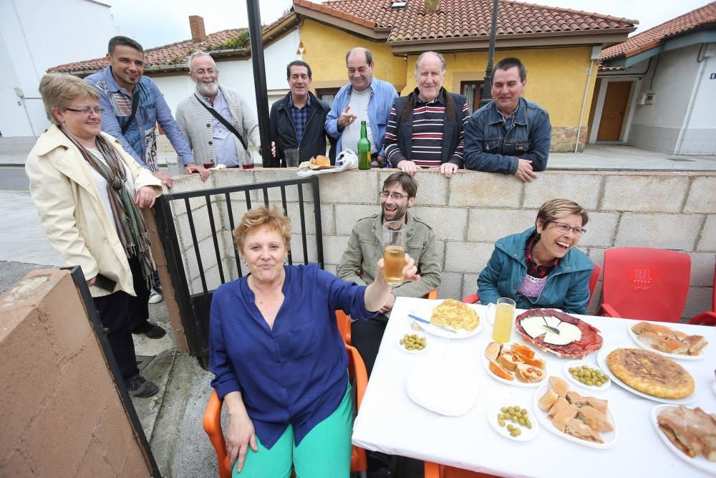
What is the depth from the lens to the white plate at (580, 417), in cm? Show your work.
Opposite edges: (535, 396), (616, 436)
Actual size parallel to the image plane ≈ 31.4 cm
Size in pixels = √((616 - 535)² + (436 - 396)²) = 90 px
Focal length ≈ 330 px
Distance from the camera = focal length · actual size / size in pixels = 330 · 31.4 / 90 = 115.1 cm
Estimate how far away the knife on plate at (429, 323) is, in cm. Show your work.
Opposite edges: (408, 315), (456, 332)
Actual size parallel to the image plane ≈ 27.1 cm
Size in pixels = √((456 - 408)² + (332 - 315)²) = 51 px
Distance from the camera = focal length · actual size / size in pixels = 330 · 27.1 / 51 = 175.4 cm
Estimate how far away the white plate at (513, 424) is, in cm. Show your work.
Opposite edges: (490, 423), (538, 424)
Actual size parallel to the image plane ≈ 16.9 cm
Size in pixels = √((538 - 490)² + (424 - 423)²) = 48 px
Distance from the camera = focal length · actual size / size in pixels = 330 · 16.9 / 48 = 116.2 cm
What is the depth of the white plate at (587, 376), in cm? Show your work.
Opposite edges: (563, 371), (611, 380)
Actual size parallel to the image plane ≈ 20.6 cm
Size in pixels = √((611 - 563)² + (380 - 371)²) = 49 px
Distance from the camera = focal length · actual size / size in pixels = 330 · 20.6 / 49 = 138.7 cm
